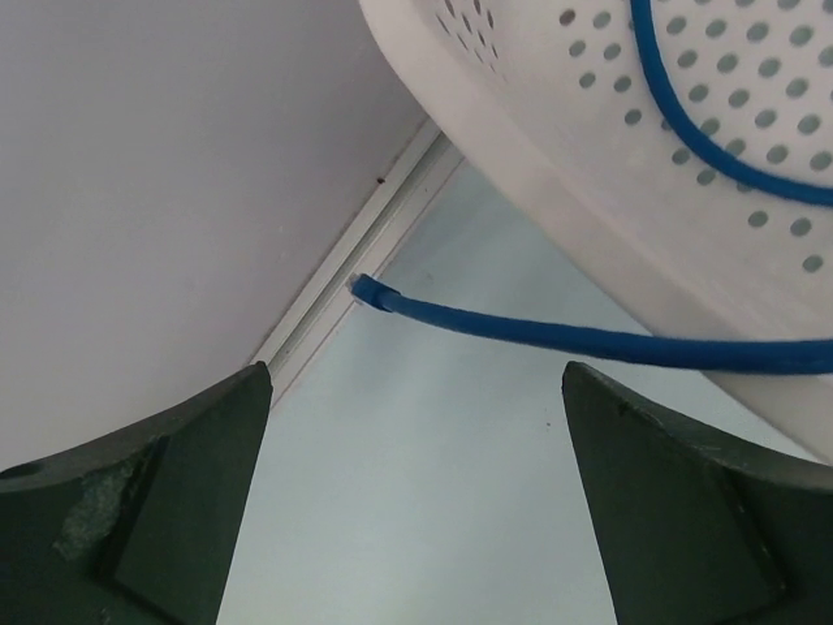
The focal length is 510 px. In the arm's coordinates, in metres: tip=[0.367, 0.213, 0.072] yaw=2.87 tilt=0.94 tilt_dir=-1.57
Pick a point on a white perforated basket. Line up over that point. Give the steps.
White perforated basket: at (534, 83)
Where the gripper would land: (465, 361)
Offset right in the picture ≈ 0.030 m
Offset up in the picture ≈ 0.099 m
Picture right, in the arm's axes = (cos(yaw), sin(yaw)) = (cos(2.87), sin(2.87)) = (-0.963, 0.268)
Picture up, in the arm's axes = (-sin(yaw), cos(yaw)) = (-0.268, -0.963)
Move = offset right * picture right + offset up * picture up = 0.030 * (-0.963, 0.268) + 0.099 * (-0.268, -0.963) = (-0.055, -0.087) m
New position = tip + move = (0.367, 0.213) + (-0.055, -0.087) = (0.312, 0.126) m
Distance to move = sqrt((-0.055)^2 + (-0.087)^2) = 0.103 m
Lined up to begin with (within 0.02 m)? 0.103 >= 0.02, so no
